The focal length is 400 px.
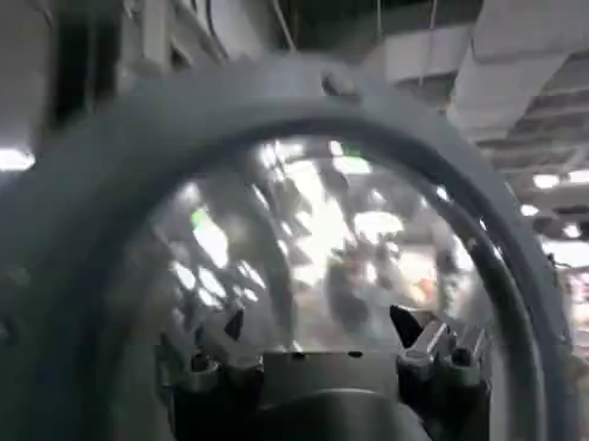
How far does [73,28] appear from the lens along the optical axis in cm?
38.8

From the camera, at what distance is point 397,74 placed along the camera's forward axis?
7.047 m

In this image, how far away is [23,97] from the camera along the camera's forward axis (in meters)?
0.311

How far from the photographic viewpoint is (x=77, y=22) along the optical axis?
39.1cm

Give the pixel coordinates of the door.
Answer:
[98, 192]
